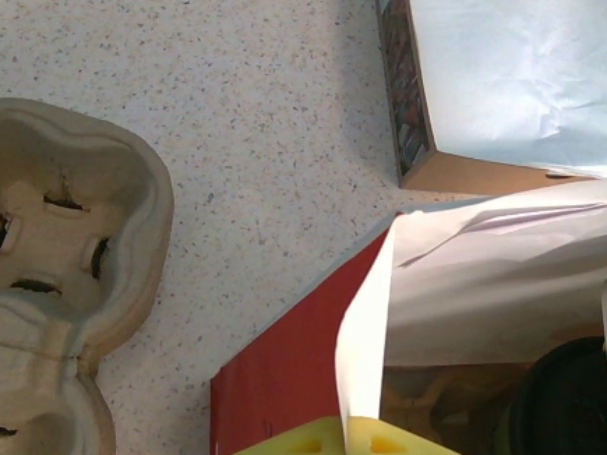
[INFO] the surface at [323, 433] z distance from camera: 82 mm
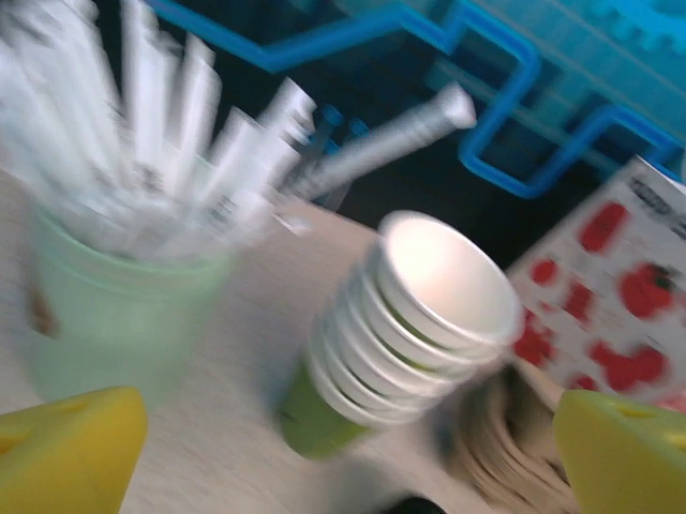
[INFO] the surface at [99, 168] z distance from camera: 223 mm
